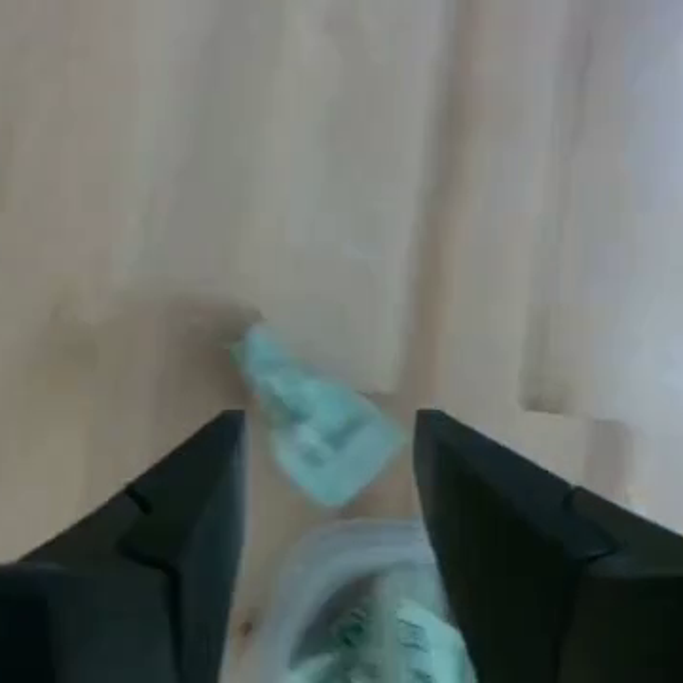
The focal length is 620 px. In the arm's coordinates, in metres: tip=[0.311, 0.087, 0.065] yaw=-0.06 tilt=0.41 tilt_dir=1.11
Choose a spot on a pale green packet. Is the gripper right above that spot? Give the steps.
Pale green packet: at (338, 439)
Going straight down, the gripper lands at: (283, 407)
Error right in the image ≈ 0.017 m
Error up in the image ≈ -0.009 m
Image right, in the arm's axes = (cos(yaw), sin(yaw)) = (cos(-0.06), sin(-0.06)) = (0.998, -0.060)
Image up, in the arm's axes = (-sin(yaw), cos(yaw)) = (0.060, 0.998)
Move = error right · image right + error up · image up = 0.017 · (0.998, -0.060) + (-0.009) · (0.060, 0.998) = (0.016, -0.010) m
Goal = tip + move = (0.311, 0.087) + (0.016, -0.010) = (0.327, 0.077) m
Length of the move = √(0.016² + (-0.010)²) = 0.019 m
Lined up (within 0.02 m)? 0.019 < 0.02, so yes
